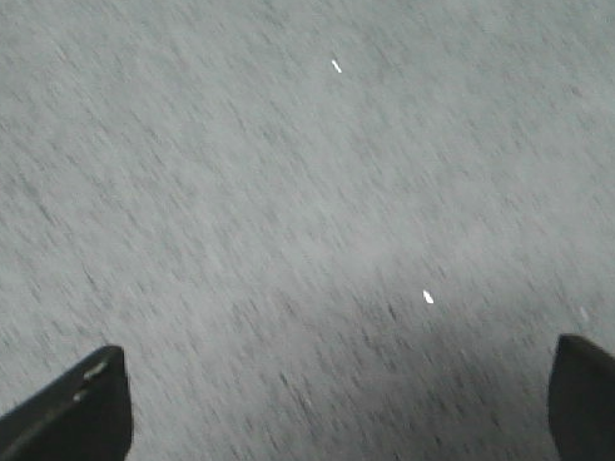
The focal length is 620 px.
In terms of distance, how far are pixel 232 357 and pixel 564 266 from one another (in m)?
0.172

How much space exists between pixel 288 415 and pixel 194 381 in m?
0.045

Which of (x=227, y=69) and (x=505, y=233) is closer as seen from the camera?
(x=505, y=233)

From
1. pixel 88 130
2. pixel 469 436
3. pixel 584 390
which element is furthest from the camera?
pixel 88 130

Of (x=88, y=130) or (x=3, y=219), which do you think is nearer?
(x=3, y=219)

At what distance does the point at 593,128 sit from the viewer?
34.4 centimetres

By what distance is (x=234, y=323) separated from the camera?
291mm

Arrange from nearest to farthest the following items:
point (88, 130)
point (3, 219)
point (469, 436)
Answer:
point (469, 436)
point (3, 219)
point (88, 130)

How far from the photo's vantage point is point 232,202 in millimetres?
316

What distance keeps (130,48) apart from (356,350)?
0.685ft

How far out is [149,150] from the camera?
0.325 m

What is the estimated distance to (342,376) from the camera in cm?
28.4

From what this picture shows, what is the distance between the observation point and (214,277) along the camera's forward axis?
0.984ft

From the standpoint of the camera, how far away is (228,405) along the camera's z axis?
27.7 centimetres

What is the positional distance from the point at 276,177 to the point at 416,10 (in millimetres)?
144

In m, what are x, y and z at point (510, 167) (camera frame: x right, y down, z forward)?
(0.111, -0.035, 0.332)

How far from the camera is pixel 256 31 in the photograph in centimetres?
36.0

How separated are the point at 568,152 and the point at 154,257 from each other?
22.8 centimetres

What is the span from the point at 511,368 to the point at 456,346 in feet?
0.090

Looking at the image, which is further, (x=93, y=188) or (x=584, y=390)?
(x=93, y=188)

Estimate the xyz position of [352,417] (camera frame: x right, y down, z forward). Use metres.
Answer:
(0.020, 0.084, 0.277)

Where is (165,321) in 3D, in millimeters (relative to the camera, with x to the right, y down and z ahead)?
(-65, 42, 290)

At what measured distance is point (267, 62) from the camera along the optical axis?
0.352 metres
